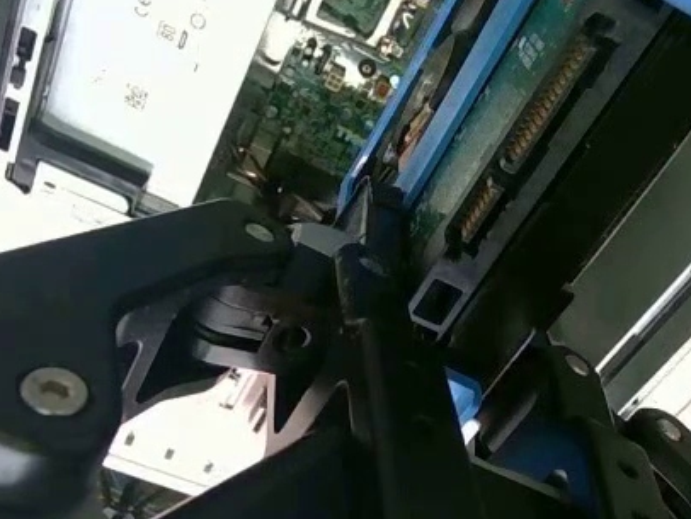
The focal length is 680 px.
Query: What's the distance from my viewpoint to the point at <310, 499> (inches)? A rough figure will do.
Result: 3 inches
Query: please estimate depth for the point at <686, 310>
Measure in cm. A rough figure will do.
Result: 33 centimeters
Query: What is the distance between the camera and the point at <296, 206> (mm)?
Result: 398 millimeters
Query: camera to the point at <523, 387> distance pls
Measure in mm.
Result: 122 millimeters
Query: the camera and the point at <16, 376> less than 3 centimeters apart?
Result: no
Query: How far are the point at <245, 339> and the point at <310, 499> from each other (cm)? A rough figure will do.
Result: 4 centimeters
